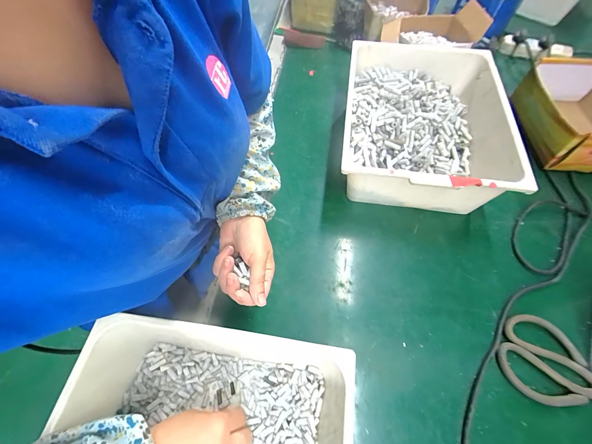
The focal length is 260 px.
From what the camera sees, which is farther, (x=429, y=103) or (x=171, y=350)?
(x=429, y=103)

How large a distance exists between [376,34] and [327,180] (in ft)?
1.392

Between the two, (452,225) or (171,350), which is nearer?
(171,350)

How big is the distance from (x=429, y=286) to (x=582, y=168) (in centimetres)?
36.4

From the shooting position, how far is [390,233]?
1.550ft

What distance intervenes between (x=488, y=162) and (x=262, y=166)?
0.433 metres

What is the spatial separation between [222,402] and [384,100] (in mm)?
575

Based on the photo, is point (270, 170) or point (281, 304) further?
point (281, 304)

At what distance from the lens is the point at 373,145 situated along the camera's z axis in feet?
1.636

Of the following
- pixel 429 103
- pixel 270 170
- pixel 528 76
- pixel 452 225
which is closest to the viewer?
pixel 270 170

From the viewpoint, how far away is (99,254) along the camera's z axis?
169 millimetres

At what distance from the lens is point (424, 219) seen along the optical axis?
1.604 ft

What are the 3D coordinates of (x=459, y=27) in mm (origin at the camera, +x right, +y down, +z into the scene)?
(388, -463, 625)

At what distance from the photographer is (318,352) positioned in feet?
0.969

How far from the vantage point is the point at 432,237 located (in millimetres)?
469

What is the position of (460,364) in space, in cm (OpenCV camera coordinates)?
(22.9, 20.0, 36.8)

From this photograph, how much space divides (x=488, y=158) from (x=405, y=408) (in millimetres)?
453

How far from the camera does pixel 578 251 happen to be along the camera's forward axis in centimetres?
46.2

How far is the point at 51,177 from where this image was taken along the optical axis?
13.3 centimetres

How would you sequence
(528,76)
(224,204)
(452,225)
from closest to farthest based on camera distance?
(224,204) → (452,225) → (528,76)

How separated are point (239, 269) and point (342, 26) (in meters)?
0.789

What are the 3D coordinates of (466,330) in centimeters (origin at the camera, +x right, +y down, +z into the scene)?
(25.4, 16.2, 39.2)

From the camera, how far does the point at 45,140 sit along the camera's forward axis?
4.29 inches
